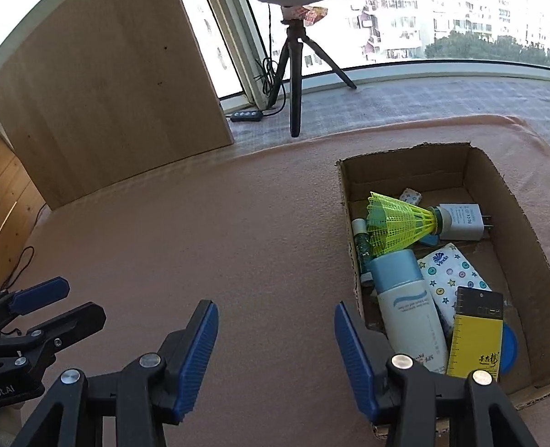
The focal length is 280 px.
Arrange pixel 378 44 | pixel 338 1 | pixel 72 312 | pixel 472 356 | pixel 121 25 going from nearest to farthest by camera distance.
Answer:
1. pixel 72 312
2. pixel 472 356
3. pixel 121 25
4. pixel 338 1
5. pixel 378 44

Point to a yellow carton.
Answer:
[477,339]

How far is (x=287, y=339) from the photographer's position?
248 millimetres

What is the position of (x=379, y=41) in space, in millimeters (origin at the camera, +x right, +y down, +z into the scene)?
(223, -390, 482)

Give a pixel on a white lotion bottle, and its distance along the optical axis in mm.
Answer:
(408,312), 188 mm

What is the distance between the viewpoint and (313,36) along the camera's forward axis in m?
0.49

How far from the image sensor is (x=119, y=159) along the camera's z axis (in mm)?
503

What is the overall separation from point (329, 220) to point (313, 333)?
0.13 meters

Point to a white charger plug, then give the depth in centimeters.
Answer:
(461,221), 23.5 centimeters

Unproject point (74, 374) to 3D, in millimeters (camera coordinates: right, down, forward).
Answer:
(-61, 45, 60)

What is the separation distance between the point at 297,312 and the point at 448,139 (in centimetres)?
33.2

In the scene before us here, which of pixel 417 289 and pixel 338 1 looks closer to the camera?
pixel 417 289

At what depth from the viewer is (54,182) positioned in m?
0.53

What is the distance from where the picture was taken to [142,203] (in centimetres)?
45.6

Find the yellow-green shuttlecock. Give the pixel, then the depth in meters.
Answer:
(399,224), 0.216 meters

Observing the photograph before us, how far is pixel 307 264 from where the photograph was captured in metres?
0.29

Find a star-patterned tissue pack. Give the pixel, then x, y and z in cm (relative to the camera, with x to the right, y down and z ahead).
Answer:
[451,277], at (15.1, 4.5, 20.4)

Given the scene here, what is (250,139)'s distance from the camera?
0.48 m

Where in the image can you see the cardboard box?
[540,277]

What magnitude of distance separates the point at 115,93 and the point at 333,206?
428 millimetres

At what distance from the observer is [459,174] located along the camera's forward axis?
282mm

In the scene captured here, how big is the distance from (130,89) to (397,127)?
455 millimetres

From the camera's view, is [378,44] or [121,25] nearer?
[121,25]
